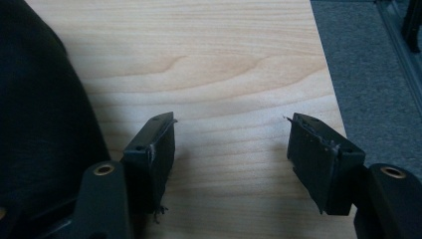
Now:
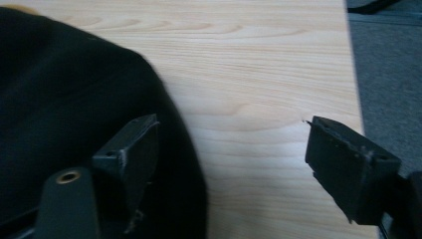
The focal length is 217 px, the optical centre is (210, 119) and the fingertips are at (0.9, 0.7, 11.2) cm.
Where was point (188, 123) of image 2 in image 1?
[104, 89]
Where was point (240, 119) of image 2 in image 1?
[177, 74]
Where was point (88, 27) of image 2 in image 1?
out of view
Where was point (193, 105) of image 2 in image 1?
[113, 65]
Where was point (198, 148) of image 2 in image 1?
[118, 118]
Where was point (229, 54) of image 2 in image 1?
[161, 3]
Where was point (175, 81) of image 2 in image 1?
[90, 40]
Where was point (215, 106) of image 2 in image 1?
[143, 63]
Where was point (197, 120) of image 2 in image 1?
[118, 84]
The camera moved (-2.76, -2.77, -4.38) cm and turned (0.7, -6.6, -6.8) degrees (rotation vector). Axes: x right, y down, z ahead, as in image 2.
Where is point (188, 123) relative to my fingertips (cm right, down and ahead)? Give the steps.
In image 1: (104, 89)
Lens distortion: small
Corrected for the turn = (104, 89) rotated by (-0.7, 6.6, 6.8) degrees = (137, 83)
Parallax in x = 137 - 188 = -51 px
Pixels from centre = 137 - 210 = -73 px
Depth = (focal length × move right - pixels from centre × move ahead) / parallax = (217 × (-2.76) - (-73) × (-4.38)) / (-51) = (-598.92 - 319.74) / (-51) = -918.66 / (-51) = 18.0 cm
Right of the camera = (x - centre x) × depth / focal length = (188 - 210) × 18.0 / 217 = -1.8 cm
Down from the camera = (y - centre y) × depth / focal length = (123 - 119) × 18.0 / 217 = 0.3 cm
From the fingertips = (right, down, depth) - fingertips = (-1.8, 0.3, 18.0) - (0.9, 0.7, 11.2) = (-2.7, -0.4, 6.8) cm
Would closing now pinch that exact spot? no
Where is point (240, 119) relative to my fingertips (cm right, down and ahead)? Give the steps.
In image 1: (177, 74)
Lens distortion: small
Corrected for the turn = (177, 74) rotated by (-0.7, 6.6, 6.8) degrees = (208, 75)
Parallax in y = 75 - 119 = -44 px
Pixels from centre = 75 - 119 = -44 px
Depth = (focal length × move down - pixels from centre × move ahead) / parallax = (217 × (-2.77) - (-44) × (-4.38)) / (-44) = (-601.09 - 192.72) / (-44) = -793.81 / (-44) = 18.0 cm
Right of the camera = (x - centre x) × depth / focal length = (240 - 210) × 18.0 / 217 = 2.5 cm
Down from the camera = (y - centre y) × depth / focal length = (119 - 119) × 18.0 / 217 = 0.0 cm
From the fingertips = (right, down, depth) - fingertips = (2.5, 0.0, 18.0) - (0.9, 0.7, 11.2) = (1.6, -0.7, 6.8) cm
Would closing now pinch that exact spot? no
